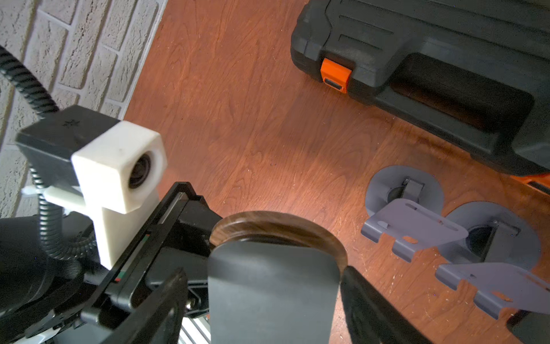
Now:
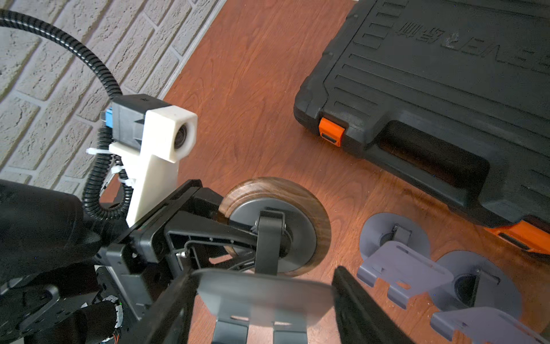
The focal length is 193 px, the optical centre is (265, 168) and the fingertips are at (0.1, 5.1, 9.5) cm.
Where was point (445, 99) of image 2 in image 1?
[485, 15]
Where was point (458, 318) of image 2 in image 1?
[467, 270]
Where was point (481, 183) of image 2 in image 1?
[518, 125]
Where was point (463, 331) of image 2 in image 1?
[469, 280]
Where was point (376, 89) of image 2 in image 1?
[393, 12]
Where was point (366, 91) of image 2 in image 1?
[379, 16]
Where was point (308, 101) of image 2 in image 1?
[307, 38]
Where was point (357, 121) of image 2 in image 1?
[367, 59]
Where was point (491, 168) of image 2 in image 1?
[535, 104]
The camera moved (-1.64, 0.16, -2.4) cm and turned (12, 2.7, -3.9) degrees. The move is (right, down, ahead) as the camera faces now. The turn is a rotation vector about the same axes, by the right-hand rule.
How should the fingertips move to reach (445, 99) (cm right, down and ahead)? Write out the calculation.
In image 1: (485, 15)
Lens distortion: small, but non-square pixels can throw off triangulation
Depth ~ 21.9 cm
Right of the camera ~ 20.5 cm
Down from the camera ~ -7.3 cm
From the fingertips = (right, down, depth) - fingertips = (20.5, -7.3, 21.9) - (0.1, 5.1, 9.5) = (20.4, -12.4, 12.4) cm
Would closing now pinch that exact spot? no
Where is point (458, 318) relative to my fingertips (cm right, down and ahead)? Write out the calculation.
In image 1: (467, 270)
Lens distortion: small, but non-square pixels can throw off triangulation
Depth ~ 19.9 cm
Right of the camera ~ 20.0 cm
Down from the camera ~ 14.3 cm
From the fingertips = (right, down, depth) - fingertips = (20.0, 14.3, 19.9) - (0.1, 5.1, 9.5) = (19.9, 9.2, 10.4) cm
Would closing now pinch that exact spot? no
